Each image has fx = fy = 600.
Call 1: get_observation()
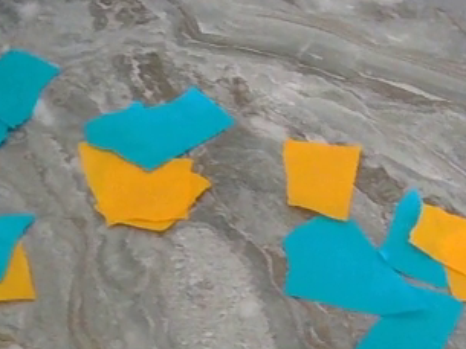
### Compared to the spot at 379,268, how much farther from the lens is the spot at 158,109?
7.4 centimeters

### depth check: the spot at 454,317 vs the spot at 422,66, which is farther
The spot at 422,66

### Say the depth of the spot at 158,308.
32.0 centimeters

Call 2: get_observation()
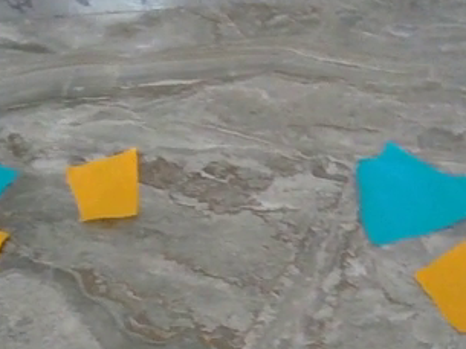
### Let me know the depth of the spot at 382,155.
40.3 centimeters

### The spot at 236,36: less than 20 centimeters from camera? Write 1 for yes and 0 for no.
0

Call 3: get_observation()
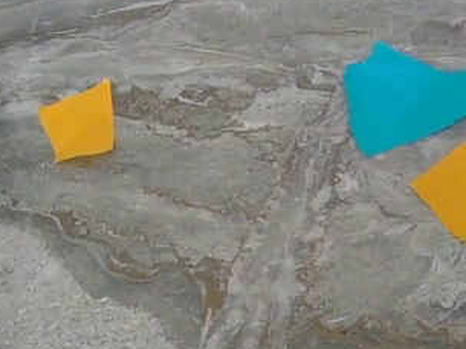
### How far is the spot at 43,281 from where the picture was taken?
32.7 centimeters

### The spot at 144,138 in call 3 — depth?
37.7 centimeters

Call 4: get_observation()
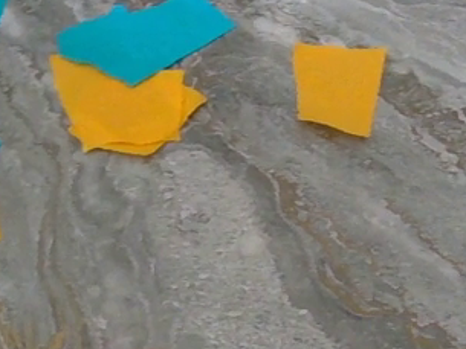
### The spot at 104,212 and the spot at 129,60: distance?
9.6 centimeters

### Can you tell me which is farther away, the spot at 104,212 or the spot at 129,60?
The spot at 129,60

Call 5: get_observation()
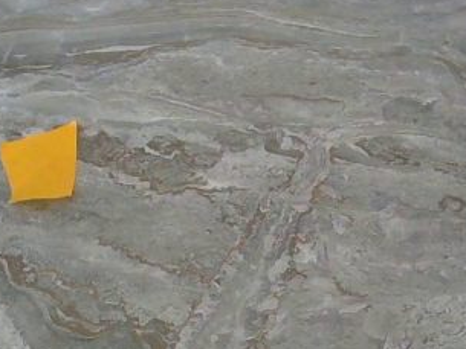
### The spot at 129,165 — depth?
37.4 centimeters

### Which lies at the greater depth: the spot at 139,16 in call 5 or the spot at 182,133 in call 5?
The spot at 139,16 in call 5

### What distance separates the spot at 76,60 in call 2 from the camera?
52.4 centimeters

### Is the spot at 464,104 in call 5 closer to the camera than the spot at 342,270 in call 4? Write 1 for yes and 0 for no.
0

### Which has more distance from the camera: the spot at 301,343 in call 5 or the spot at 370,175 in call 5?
The spot at 370,175 in call 5

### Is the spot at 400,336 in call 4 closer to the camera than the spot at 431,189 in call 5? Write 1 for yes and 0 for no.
1

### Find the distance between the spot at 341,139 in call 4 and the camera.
30.8 centimeters

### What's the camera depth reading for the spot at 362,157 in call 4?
30.1 centimeters

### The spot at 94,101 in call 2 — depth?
48.4 centimeters

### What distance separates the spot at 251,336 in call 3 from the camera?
28.3 centimeters

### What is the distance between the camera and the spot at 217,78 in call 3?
39.4 centimeters

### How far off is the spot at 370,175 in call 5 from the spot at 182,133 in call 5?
12.2 centimeters

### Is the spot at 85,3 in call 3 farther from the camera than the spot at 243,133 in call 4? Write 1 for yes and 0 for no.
1

